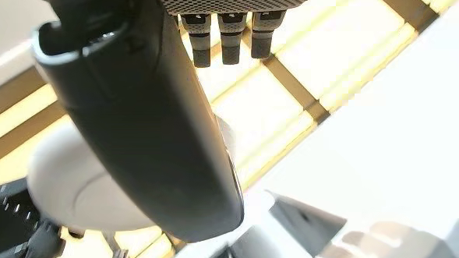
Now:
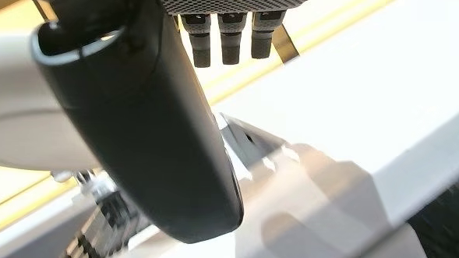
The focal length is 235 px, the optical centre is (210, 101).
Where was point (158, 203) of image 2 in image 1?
on the gripper
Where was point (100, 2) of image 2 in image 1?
on the gripper
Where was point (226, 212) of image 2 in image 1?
on the gripper
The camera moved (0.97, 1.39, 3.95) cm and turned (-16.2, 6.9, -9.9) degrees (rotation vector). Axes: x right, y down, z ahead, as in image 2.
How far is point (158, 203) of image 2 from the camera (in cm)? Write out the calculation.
Same point in image 1: it moves with the camera, so can't triangulate
Depth: about 7.4 cm
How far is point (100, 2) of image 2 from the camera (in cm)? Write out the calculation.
Same point in image 1: it moves with the camera, so can't triangulate
Depth: about 4.8 cm
